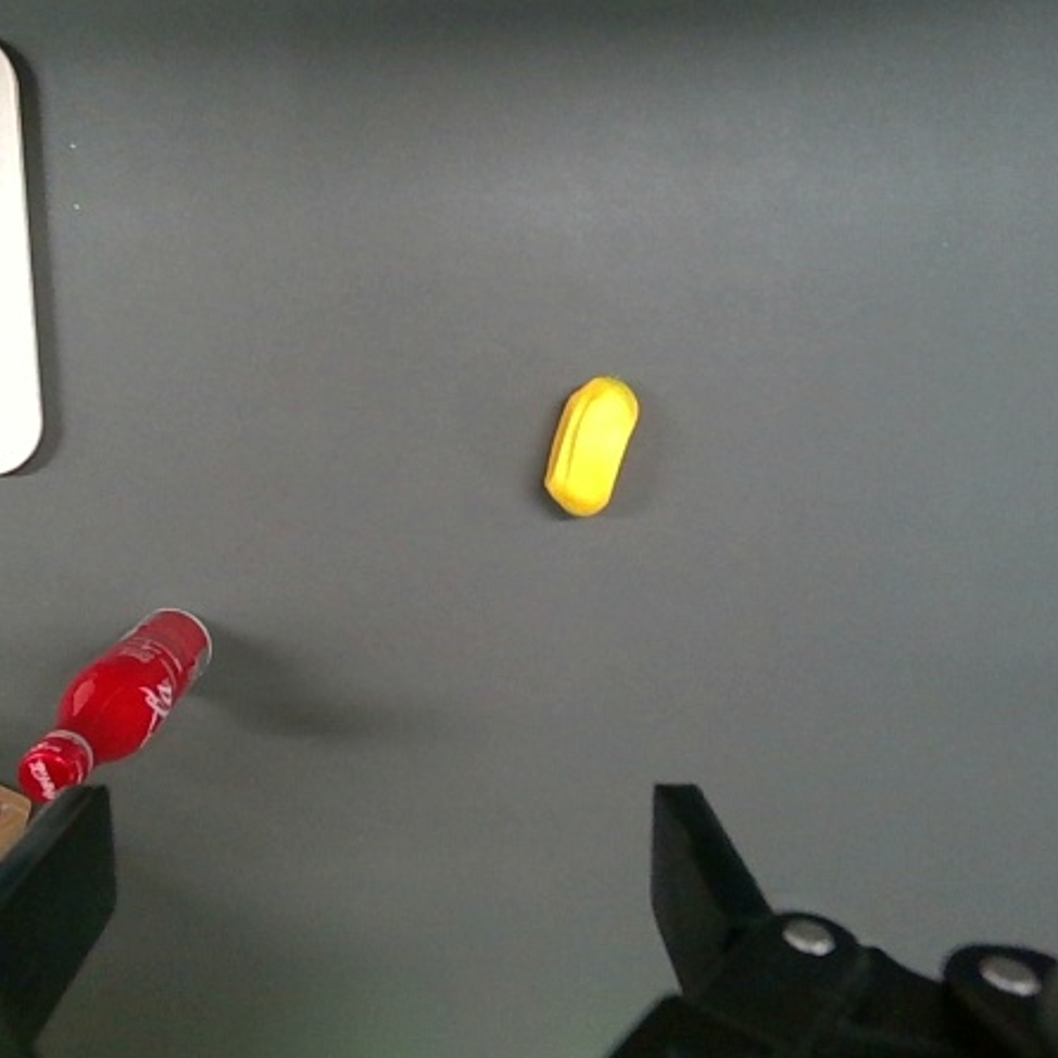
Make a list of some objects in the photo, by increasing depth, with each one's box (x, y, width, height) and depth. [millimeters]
- red coca-cola bottle: [19, 609, 193, 195]; 489 mm
- yellow plastic object: [544, 376, 96, 142]; 526 mm

